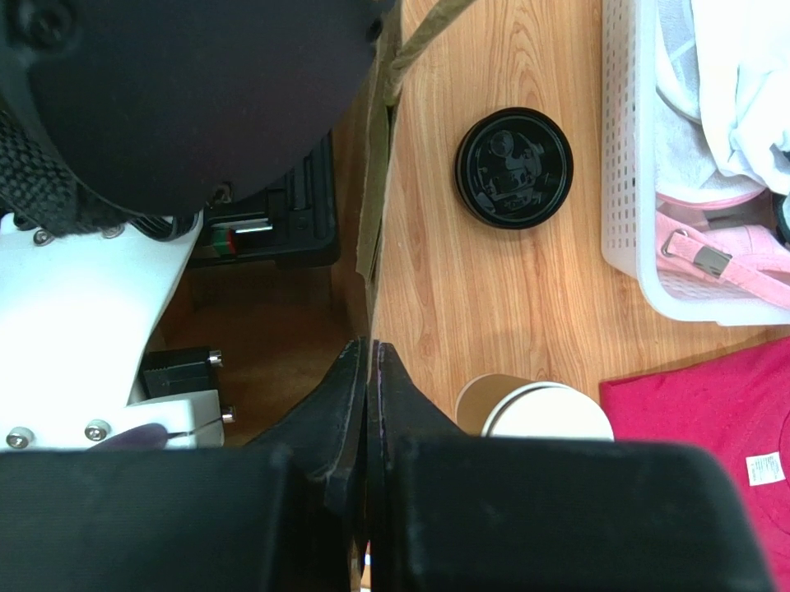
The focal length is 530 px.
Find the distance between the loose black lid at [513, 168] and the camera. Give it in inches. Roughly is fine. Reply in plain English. The loose black lid at [513, 168] sits 16 inches from the camera.
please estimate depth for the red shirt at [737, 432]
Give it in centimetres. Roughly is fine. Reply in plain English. The distance between the lens and the red shirt at [737, 432] is 46 centimetres.
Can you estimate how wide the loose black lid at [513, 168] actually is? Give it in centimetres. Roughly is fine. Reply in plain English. The true width of the loose black lid at [513, 168] is 10 centimetres.
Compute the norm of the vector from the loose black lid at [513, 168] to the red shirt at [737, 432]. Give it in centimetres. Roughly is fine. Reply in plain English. Going straight from the loose black lid at [513, 168] to the red shirt at [737, 432] covers 31 centimetres.
